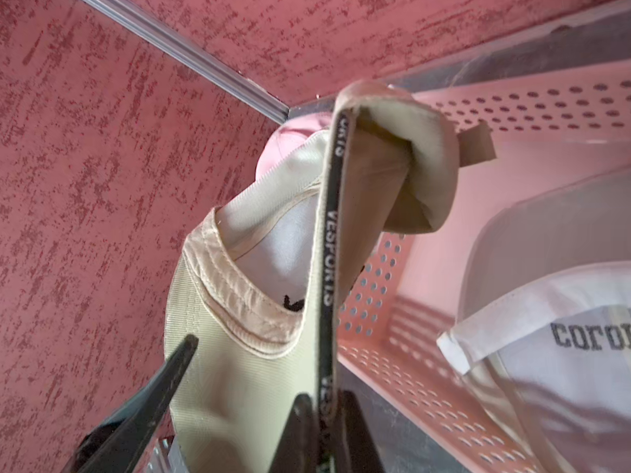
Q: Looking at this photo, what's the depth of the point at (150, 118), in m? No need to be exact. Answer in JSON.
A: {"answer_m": 0.69}
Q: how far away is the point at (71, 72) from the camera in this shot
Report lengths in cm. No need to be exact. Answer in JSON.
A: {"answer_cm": 61}
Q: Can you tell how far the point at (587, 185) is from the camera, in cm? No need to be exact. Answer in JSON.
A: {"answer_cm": 27}
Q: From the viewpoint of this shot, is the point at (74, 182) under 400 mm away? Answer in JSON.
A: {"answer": false}
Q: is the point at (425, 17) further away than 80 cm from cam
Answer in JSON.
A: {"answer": false}
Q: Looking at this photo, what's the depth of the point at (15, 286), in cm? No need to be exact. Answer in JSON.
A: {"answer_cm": 61}
